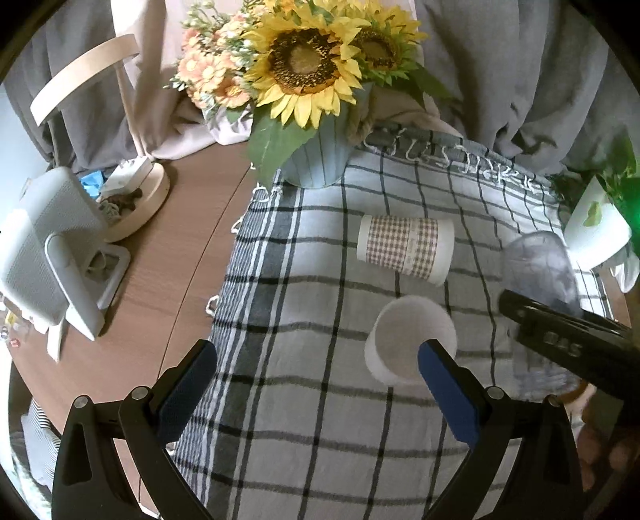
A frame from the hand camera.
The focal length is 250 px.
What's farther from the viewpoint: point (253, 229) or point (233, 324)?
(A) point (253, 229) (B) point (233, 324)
A
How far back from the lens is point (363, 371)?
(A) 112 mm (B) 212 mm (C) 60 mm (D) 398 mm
B
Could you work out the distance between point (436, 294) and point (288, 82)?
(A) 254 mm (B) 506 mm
A
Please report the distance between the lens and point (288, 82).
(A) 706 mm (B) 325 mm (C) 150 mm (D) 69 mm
C
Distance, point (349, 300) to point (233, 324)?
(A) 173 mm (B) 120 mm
B
